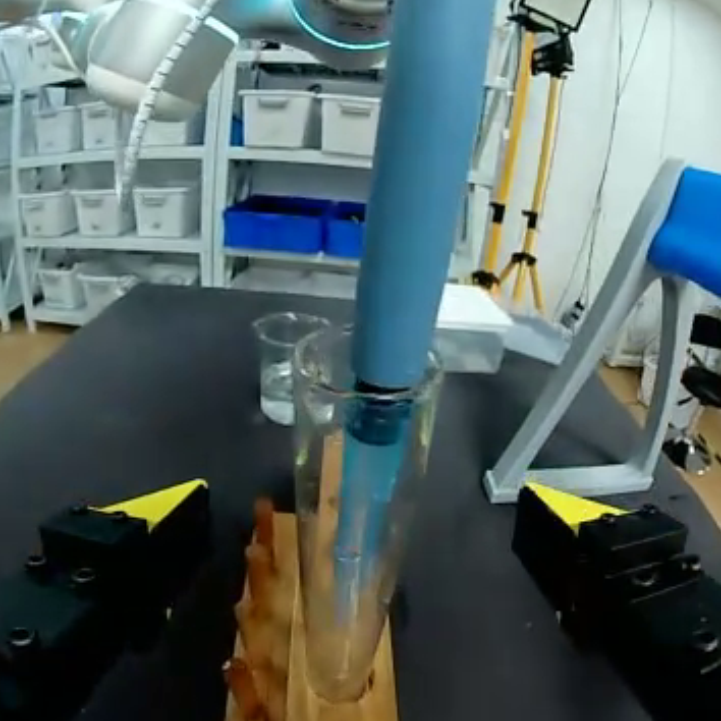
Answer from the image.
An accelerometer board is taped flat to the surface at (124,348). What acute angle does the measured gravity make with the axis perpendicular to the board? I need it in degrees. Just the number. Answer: 0
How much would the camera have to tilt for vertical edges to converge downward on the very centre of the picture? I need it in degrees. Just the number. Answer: 62
